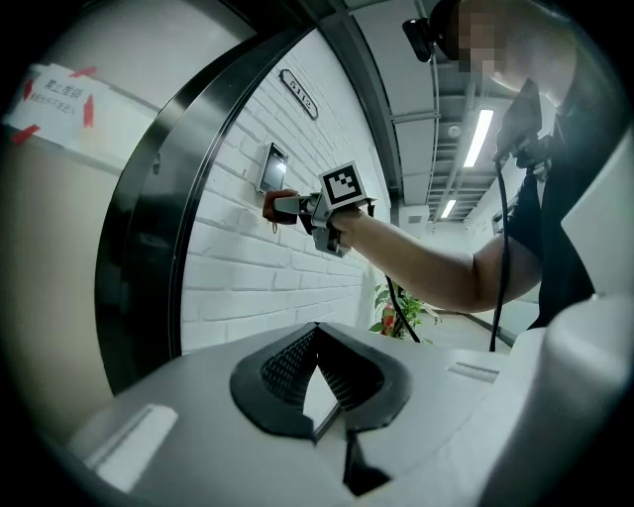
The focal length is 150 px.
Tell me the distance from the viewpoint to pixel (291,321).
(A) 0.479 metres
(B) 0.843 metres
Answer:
A
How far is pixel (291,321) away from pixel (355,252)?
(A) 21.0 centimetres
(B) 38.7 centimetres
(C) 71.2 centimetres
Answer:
C
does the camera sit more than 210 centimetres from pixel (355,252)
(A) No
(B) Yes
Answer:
A
